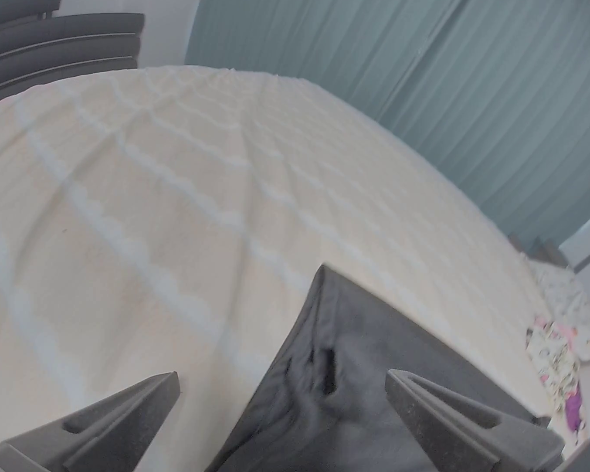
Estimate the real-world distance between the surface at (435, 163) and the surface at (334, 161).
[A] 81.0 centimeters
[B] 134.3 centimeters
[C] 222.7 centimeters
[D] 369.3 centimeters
B

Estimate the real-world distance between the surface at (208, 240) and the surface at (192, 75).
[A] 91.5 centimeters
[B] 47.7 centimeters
B

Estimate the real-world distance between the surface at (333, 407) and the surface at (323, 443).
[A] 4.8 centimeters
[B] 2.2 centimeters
B

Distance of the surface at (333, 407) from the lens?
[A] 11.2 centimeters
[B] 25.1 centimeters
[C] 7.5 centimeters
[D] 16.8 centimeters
A

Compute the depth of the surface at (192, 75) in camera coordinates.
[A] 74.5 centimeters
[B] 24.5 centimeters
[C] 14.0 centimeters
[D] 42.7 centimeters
D

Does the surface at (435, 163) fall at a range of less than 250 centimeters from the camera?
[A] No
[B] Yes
B

